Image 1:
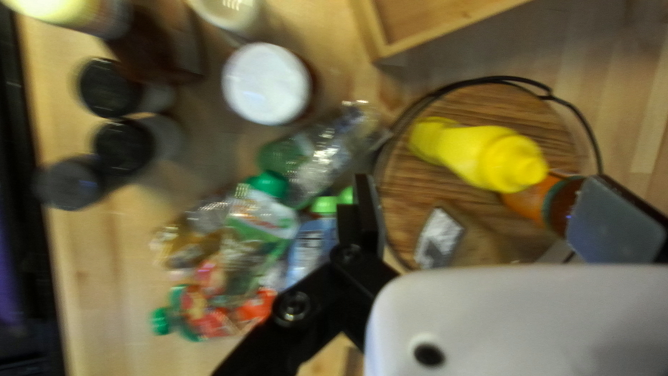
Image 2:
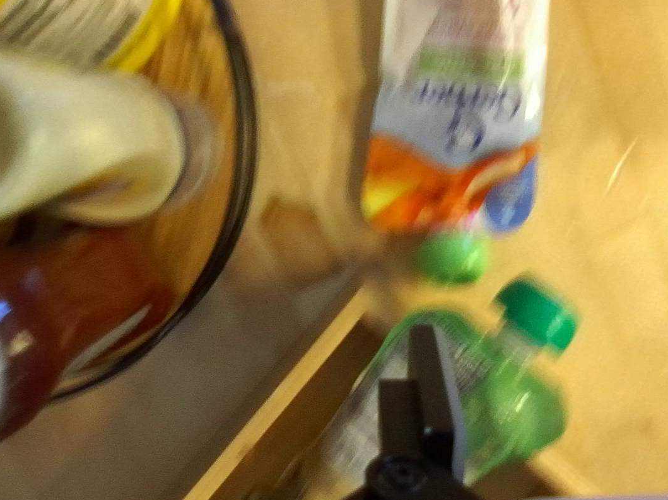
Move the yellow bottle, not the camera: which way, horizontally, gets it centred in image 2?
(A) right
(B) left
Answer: (A)
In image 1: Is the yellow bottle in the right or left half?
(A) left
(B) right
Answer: (B)
